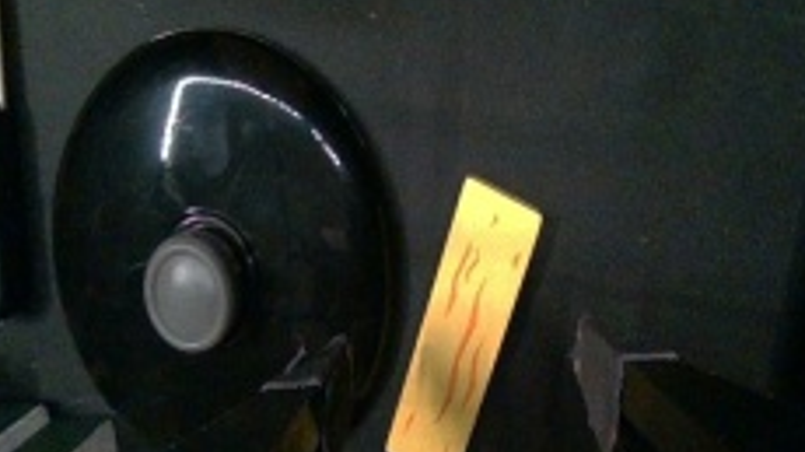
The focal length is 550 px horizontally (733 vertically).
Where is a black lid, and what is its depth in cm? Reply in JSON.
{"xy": [208, 250], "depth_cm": 15.5}
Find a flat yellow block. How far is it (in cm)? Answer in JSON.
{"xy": [470, 282], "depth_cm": 17.5}
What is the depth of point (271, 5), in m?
0.174
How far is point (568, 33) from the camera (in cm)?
17.0
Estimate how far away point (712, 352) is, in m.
0.184
